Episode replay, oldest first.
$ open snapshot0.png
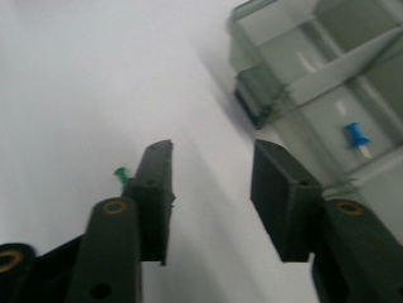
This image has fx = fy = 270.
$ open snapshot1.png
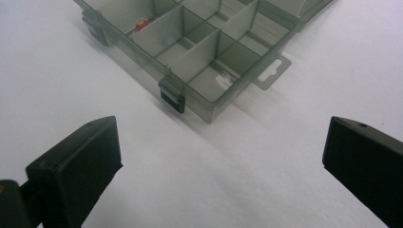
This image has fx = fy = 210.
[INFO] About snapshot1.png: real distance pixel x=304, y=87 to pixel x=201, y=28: 12.1 centimeters.
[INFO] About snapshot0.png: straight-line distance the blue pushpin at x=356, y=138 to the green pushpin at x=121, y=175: 13.1 centimeters.
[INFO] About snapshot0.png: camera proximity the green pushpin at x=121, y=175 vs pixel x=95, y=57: The green pushpin at x=121, y=175.
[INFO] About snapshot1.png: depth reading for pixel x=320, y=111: 19.8 centimeters.
